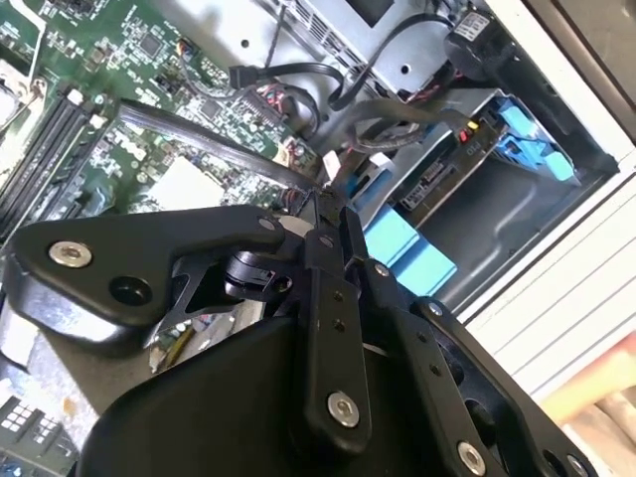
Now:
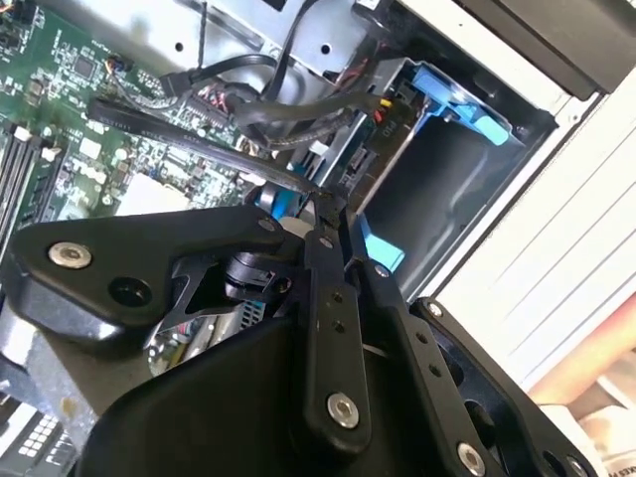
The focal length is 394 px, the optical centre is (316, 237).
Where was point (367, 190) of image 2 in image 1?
[434, 202]
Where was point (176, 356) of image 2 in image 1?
[177, 346]
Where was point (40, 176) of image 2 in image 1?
[82, 142]
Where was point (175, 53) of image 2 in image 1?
[240, 48]
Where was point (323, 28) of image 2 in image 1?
[408, 50]
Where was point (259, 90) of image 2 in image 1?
[316, 98]
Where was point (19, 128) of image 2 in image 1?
[74, 91]
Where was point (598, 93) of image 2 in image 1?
out of view
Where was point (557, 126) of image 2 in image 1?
[619, 171]
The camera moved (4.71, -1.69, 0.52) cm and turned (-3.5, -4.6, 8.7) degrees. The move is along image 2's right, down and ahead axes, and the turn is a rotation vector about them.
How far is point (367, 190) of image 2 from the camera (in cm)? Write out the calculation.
Same point in image 1: (434, 202)
Lens distortion: small
Without the rotation = (434, 202) rotated by (3.5, 4.6, -8.7) degrees = (462, 156)
Parallax in x = 462 - 367 = 95 px
Pixels from centre = 462 - 316 = 146 px
Depth = (focal length × move right - pixels from centre × move ahead) / parallax = (394 × 4.71 - 146 × 0.52) / 95 = (1855.74 - 75.92) / 95 = 1779.82 / 95 = 18.7 cm
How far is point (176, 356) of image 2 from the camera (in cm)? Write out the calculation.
Same point in image 1: (177, 346)
Lens distortion: small
Without the rotation = (177, 346) rotated by (3.5, 4.6, -8.7) degrees = (229, 335)
Parallax in x = 229 - 176 = 53 px
Pixels from centre = 229 - 316 = -87 px
Depth = (focal length × move right - pixels from centre × move ahead) / parallax = (394 × 4.71 - (-87) × 0.52) / 53 = (1855.74 - (-45.24)) / 53 = 1900.98 / 53 = 35.9 cm
